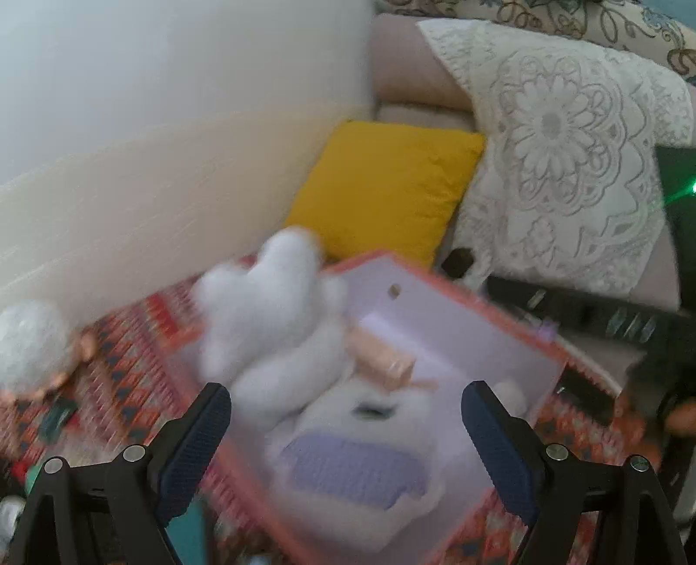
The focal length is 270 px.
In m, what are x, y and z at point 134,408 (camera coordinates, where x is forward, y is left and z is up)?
(0.272, 0.311, -0.173)

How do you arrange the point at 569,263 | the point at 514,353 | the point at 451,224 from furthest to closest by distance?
the point at 451,224, the point at 569,263, the point at 514,353

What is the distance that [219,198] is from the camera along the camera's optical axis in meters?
0.533

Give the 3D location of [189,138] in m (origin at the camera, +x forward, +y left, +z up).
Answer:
(0.418, 0.324, 0.314)

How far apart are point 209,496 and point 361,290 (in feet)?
1.190

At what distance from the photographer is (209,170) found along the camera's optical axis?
0.486 m

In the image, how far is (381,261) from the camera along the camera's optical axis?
419 mm

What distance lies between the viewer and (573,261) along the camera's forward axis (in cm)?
41.0

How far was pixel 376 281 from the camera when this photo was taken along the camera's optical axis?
1.424ft

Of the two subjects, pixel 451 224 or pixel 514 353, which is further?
pixel 451 224

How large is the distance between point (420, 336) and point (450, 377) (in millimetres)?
81

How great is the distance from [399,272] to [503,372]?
214 millimetres

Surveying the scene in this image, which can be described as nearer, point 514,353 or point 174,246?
point 514,353

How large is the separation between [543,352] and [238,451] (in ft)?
1.252

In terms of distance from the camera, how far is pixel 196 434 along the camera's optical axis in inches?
2.68

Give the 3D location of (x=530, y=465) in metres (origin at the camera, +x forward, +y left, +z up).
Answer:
(0.051, -0.052, -0.050)

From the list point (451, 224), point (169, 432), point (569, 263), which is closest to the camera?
point (169, 432)

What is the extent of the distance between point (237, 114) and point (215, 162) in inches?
4.66

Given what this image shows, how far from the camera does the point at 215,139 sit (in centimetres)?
46.0

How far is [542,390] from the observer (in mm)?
264

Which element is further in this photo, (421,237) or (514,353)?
(421,237)

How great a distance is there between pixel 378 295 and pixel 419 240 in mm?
199

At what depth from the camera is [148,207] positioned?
424 millimetres
